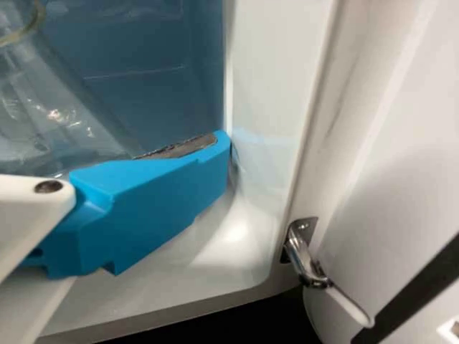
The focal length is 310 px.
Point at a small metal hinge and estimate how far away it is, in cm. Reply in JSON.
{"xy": [300, 231], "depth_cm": 11.9}
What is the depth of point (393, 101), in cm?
7.3
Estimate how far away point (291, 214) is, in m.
0.112
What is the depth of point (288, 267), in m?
0.141
